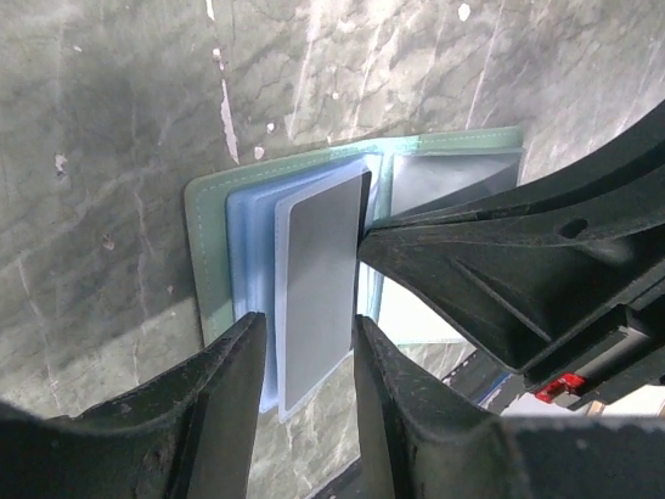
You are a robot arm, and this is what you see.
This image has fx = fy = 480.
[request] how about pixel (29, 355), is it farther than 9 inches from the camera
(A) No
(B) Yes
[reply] A
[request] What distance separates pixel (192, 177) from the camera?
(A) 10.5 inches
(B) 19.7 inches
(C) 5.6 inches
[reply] C
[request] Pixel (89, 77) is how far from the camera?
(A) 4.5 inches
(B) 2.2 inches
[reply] A
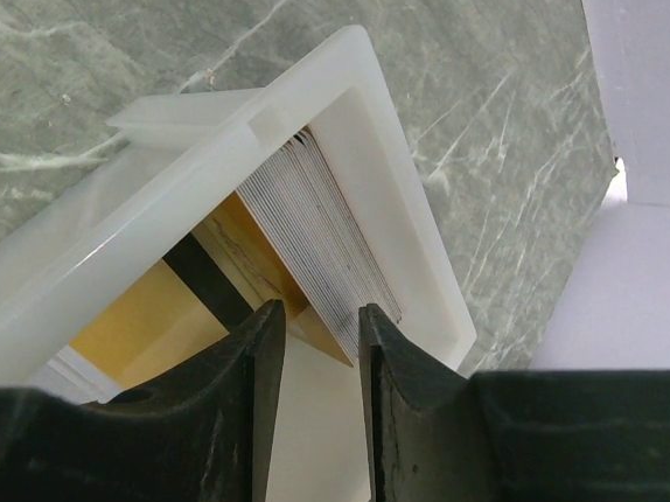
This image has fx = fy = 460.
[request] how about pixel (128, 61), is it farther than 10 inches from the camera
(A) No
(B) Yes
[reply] A
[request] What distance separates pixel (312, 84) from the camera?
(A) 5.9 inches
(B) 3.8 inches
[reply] B
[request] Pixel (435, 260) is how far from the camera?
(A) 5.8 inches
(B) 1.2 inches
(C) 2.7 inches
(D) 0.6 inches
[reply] A
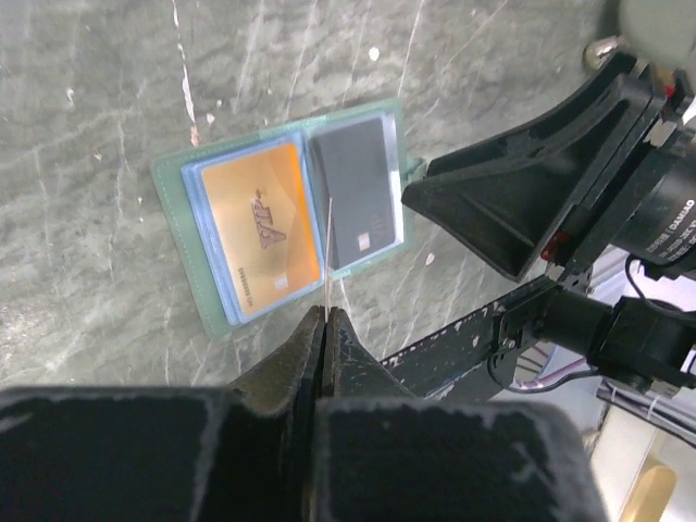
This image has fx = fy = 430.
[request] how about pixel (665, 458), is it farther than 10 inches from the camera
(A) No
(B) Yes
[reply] B
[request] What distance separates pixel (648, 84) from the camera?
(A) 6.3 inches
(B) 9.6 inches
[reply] A
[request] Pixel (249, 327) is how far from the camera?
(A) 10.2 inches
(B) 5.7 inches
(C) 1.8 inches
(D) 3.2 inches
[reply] A
